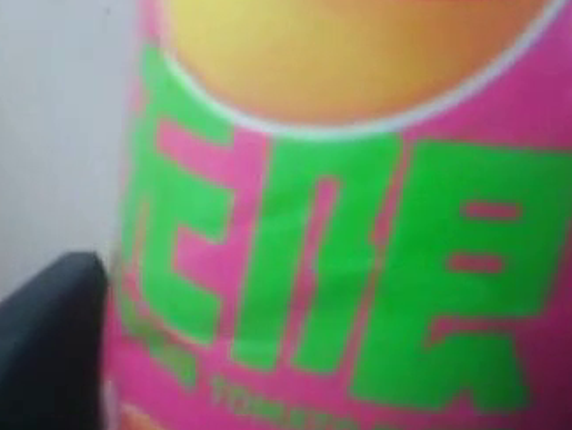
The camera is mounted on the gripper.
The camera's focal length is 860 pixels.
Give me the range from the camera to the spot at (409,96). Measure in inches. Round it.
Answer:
3
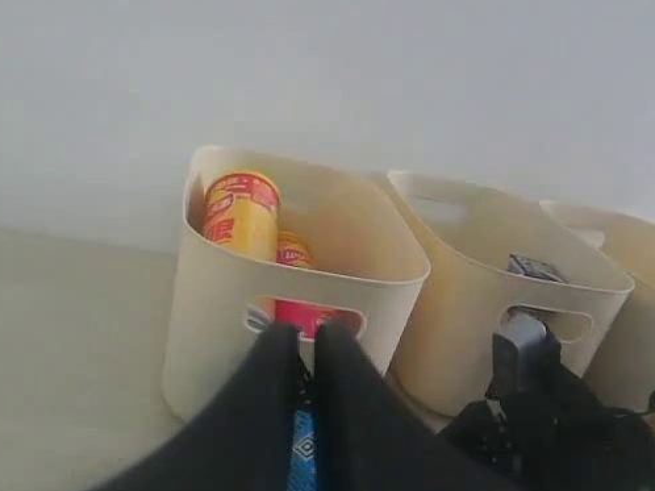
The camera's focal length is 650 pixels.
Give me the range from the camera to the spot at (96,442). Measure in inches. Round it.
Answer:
17
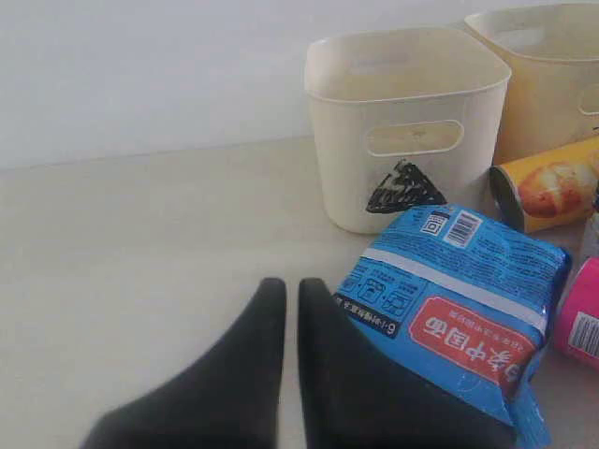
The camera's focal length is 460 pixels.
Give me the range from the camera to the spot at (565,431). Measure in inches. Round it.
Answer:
11
